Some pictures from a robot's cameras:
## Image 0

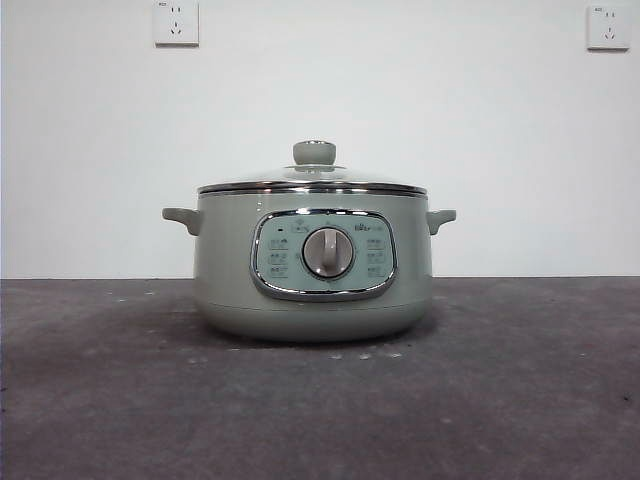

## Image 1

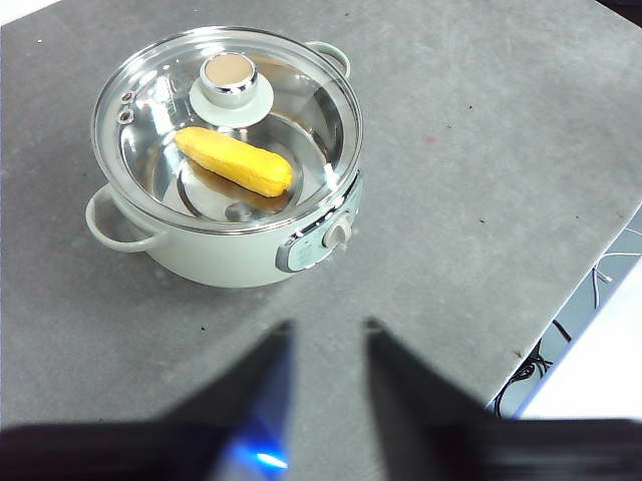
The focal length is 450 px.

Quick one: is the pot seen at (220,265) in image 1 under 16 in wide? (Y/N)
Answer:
Y
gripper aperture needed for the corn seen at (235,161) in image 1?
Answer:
1.6 in
